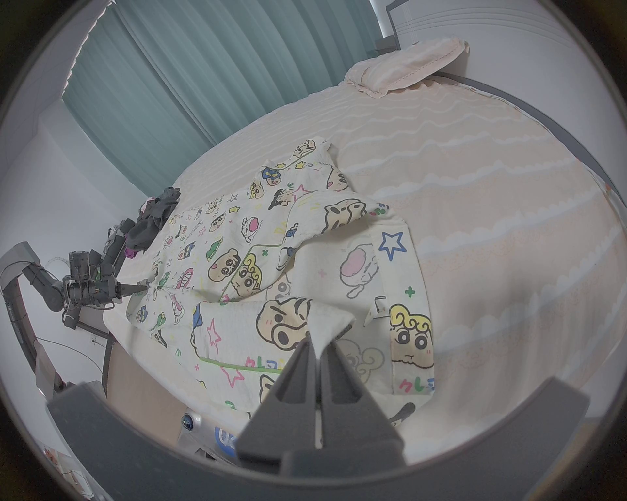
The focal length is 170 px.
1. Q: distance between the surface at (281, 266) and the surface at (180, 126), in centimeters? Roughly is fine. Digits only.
202
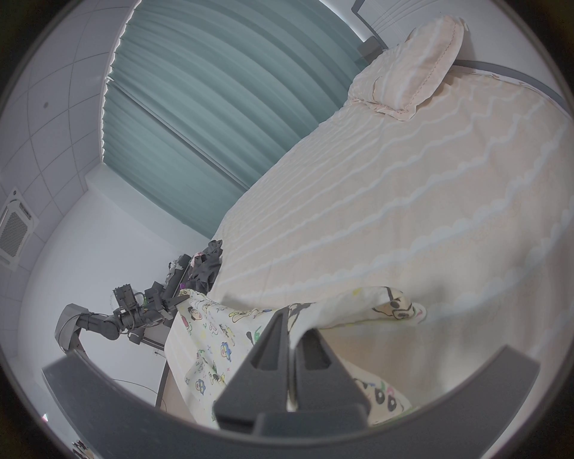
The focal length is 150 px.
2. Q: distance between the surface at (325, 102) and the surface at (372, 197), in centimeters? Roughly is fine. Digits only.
122
